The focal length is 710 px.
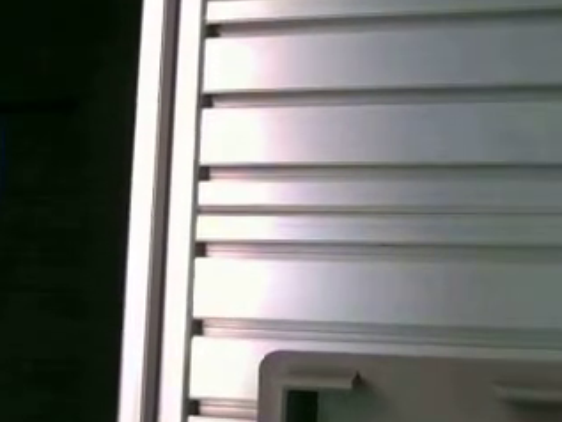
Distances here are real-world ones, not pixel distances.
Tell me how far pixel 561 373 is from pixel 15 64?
117.5 centimetres

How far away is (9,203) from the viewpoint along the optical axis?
49.11 inches

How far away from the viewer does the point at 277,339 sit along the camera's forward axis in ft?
1.132

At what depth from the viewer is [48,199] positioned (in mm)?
1245

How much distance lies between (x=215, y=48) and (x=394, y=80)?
9.2 centimetres

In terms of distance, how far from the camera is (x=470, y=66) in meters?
0.349

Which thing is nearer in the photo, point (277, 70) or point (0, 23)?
point (277, 70)

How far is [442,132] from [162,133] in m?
0.140

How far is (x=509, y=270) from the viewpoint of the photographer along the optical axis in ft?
1.135

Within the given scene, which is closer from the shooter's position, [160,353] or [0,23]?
[160,353]

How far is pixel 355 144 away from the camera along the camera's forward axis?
1.144 ft

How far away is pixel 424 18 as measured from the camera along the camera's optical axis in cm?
35.1

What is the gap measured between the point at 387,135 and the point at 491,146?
0.051 meters

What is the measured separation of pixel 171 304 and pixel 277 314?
5.3 cm

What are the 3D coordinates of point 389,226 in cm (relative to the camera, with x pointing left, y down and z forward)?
(-5.3, 0.7, 34.7)

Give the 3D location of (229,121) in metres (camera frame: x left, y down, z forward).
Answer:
(0.026, -0.045, 0.353)

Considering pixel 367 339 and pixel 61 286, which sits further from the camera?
pixel 61 286

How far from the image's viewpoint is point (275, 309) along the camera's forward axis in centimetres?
34.6

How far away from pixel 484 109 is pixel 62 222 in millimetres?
1020

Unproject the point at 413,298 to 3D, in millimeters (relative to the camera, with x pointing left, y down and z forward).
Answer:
(-64, 42, 345)

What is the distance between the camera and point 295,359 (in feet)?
1.118
